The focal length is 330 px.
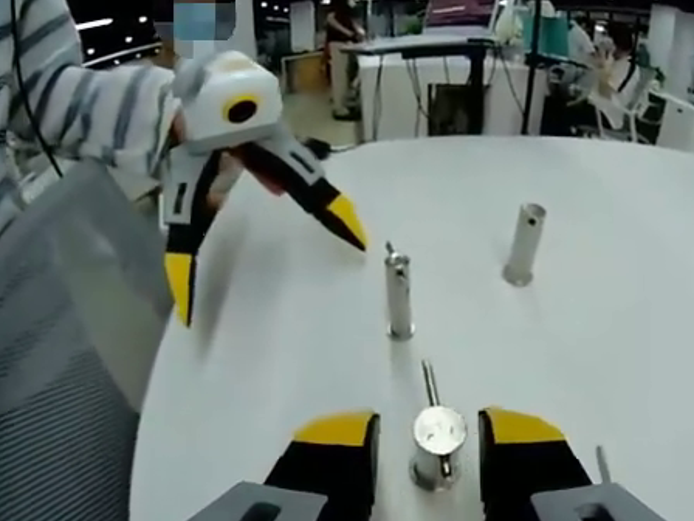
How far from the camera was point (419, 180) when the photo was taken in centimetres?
39.5

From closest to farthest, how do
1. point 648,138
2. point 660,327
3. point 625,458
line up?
point 625,458
point 660,327
point 648,138

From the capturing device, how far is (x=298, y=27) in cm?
450.3

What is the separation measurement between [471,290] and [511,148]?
35.1cm

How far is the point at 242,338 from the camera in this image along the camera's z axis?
0.24 metres

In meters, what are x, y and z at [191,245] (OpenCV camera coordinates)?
(-0.110, -0.010, 0.211)

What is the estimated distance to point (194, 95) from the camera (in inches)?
7.62

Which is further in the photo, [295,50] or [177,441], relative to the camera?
[295,50]

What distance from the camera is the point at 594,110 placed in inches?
59.96

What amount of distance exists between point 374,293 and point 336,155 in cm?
30.6

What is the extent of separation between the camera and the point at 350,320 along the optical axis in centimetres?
23.6

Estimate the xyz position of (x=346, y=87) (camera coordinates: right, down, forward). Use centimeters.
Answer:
(-8.9, -193.4, 335.2)

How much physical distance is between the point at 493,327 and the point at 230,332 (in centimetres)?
19.7

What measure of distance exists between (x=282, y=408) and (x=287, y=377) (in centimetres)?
2.3

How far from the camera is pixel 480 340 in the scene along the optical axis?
0.20 metres

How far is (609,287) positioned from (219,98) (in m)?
0.34

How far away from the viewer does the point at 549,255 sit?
0.26 meters

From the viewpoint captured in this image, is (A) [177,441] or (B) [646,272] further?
(B) [646,272]

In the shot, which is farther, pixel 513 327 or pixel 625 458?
pixel 513 327

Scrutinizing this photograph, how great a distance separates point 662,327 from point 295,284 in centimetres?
31.2

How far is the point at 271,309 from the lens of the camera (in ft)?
0.84

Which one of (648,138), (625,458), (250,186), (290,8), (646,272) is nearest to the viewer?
(625,458)

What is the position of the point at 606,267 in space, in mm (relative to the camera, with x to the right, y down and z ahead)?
(234, 5, 231)
